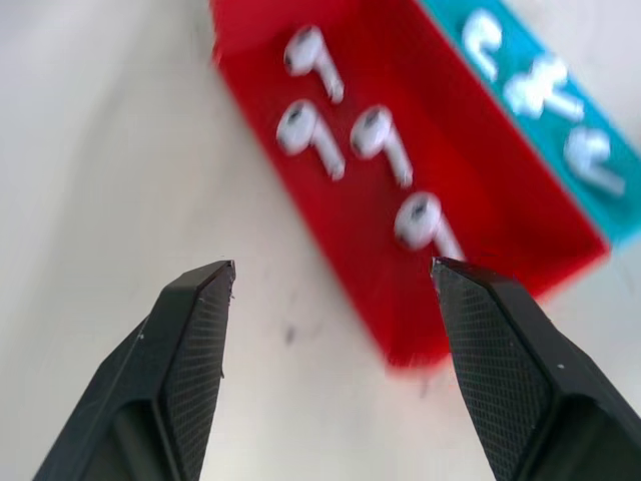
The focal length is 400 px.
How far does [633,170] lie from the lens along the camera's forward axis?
0.550 feet

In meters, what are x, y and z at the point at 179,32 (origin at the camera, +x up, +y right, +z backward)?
(0.095, -0.062, -0.178)

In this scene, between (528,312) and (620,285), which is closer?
(528,312)

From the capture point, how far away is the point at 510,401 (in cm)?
6.6

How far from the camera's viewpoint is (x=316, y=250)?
0.153 meters

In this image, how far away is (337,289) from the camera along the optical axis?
14.8cm

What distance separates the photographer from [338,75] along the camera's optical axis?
6.92 inches

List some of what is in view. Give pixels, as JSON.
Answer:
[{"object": "red tray", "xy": [461, 149]}]

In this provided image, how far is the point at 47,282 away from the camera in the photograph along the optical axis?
0.141m

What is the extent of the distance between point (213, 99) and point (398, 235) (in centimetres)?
9.8

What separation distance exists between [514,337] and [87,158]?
0.163 meters

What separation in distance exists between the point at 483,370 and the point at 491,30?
0.170 metres

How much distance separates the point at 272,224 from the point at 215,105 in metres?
0.060

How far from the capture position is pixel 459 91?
153mm

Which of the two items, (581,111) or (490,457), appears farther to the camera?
(581,111)

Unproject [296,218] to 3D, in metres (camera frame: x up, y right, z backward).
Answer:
(0.008, -0.007, -0.157)

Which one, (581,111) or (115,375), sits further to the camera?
(581,111)

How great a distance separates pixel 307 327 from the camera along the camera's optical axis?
142mm
